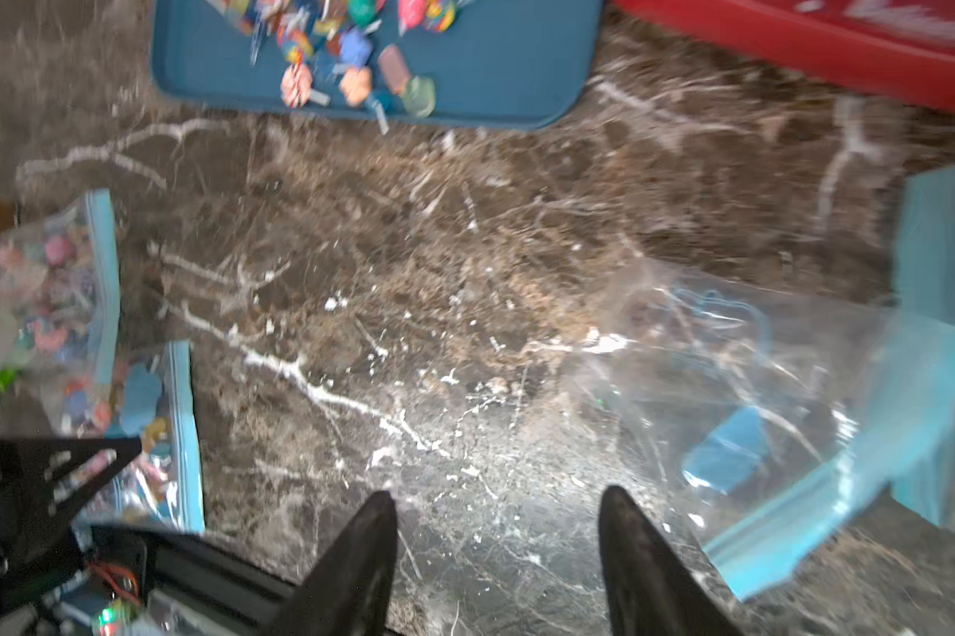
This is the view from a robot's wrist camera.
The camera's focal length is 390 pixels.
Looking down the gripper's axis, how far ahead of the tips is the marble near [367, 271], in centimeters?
20.4 cm from the fingertips.
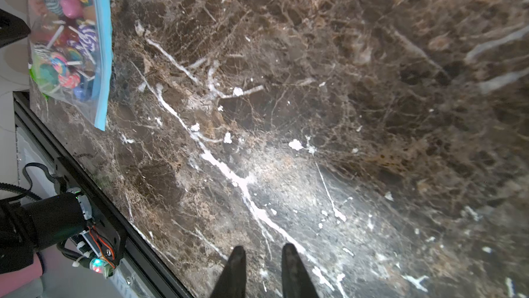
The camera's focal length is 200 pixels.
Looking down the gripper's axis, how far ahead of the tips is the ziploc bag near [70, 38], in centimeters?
18.4 cm from the fingertips.
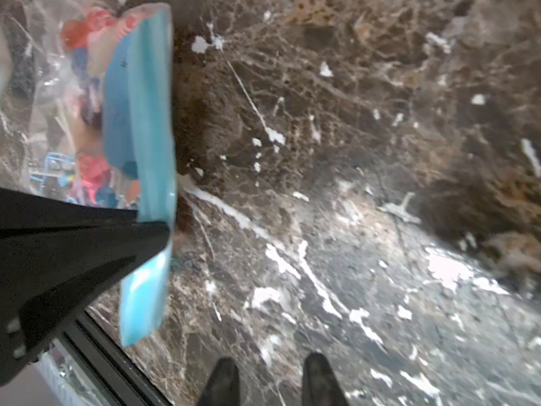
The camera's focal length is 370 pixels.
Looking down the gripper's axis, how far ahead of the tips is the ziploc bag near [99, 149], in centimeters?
10.4 cm from the fingertips.
